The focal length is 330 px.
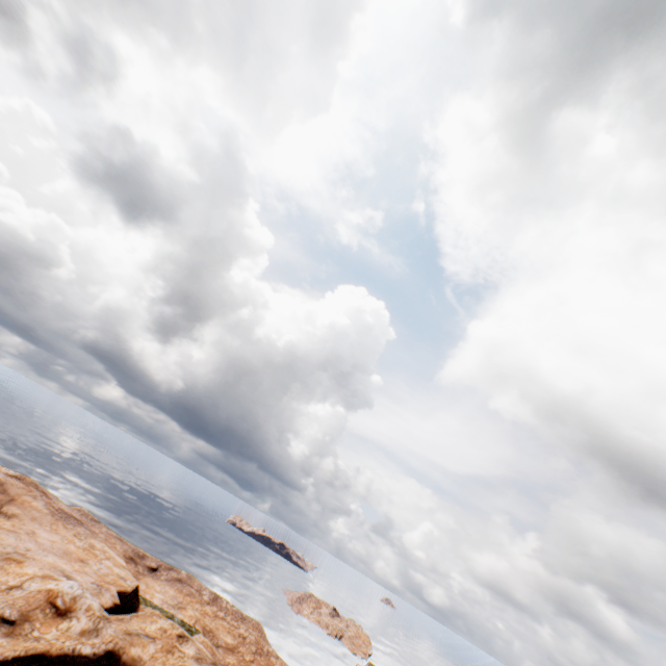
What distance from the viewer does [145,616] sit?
2331cm

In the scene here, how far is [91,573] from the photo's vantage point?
26.3 meters

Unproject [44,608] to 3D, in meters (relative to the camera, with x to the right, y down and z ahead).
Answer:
(-16.21, 15.45, 18.69)

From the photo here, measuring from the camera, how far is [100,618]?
19.8 meters

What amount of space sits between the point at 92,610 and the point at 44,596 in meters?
2.73

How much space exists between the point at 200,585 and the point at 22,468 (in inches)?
2301

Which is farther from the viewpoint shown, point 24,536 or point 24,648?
point 24,536

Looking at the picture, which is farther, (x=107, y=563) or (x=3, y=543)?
(x=107, y=563)

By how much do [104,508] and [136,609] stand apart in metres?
64.8

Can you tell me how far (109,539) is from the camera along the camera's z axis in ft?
117

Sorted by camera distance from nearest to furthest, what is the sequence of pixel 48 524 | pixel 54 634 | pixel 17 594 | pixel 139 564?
1. pixel 54 634
2. pixel 17 594
3. pixel 48 524
4. pixel 139 564

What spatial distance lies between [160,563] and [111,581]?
52.8 ft

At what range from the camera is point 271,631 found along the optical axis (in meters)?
66.6

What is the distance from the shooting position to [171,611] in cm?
3428

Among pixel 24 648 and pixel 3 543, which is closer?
pixel 24 648

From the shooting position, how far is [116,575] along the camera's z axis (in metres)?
28.5

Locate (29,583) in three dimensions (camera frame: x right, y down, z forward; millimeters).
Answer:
(-18817, 15524, 20656)

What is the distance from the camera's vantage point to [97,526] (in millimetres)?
37062

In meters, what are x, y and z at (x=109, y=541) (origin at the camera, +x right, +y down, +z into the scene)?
(-23.69, 22.15, 35.34)

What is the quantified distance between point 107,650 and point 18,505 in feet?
55.0

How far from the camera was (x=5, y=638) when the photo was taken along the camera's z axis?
53.1 ft

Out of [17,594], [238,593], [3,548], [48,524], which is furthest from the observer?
[238,593]

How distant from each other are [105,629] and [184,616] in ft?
66.3
